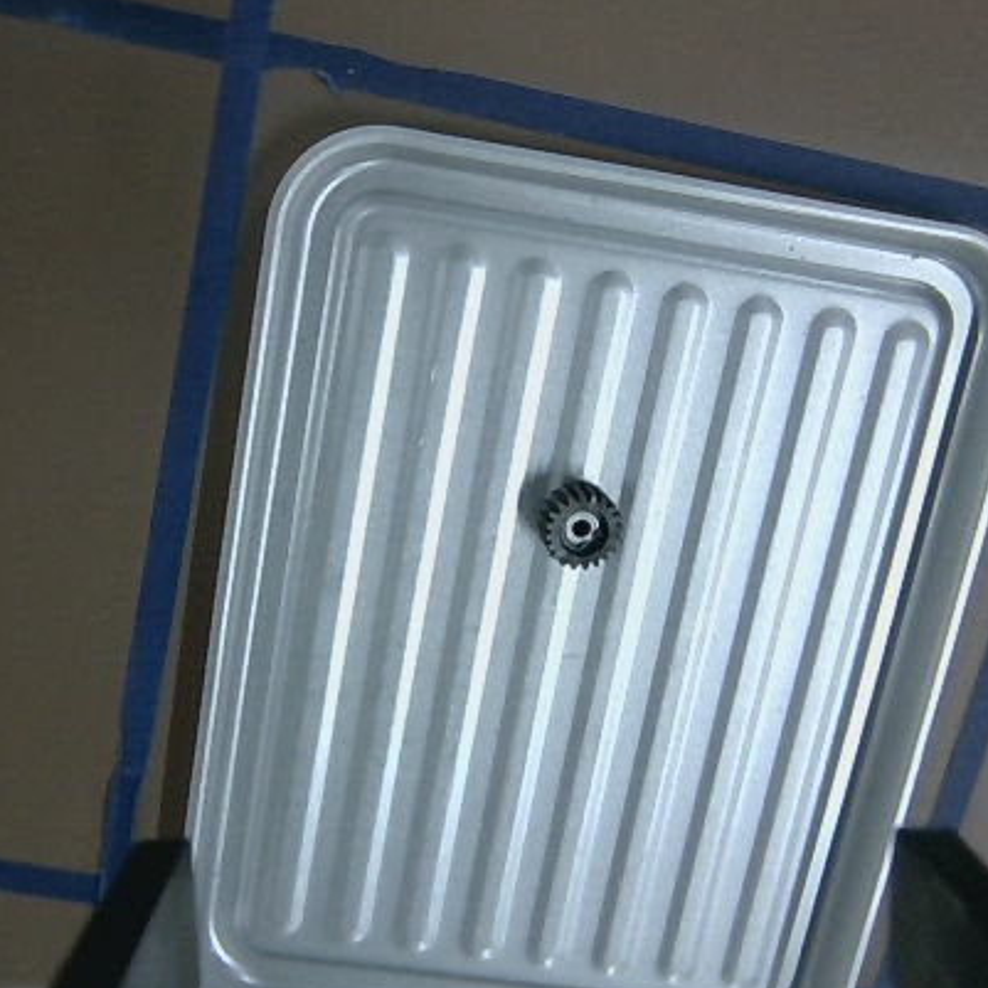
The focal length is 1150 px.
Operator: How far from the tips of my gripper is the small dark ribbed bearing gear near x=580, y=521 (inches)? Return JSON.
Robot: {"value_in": 6.1}
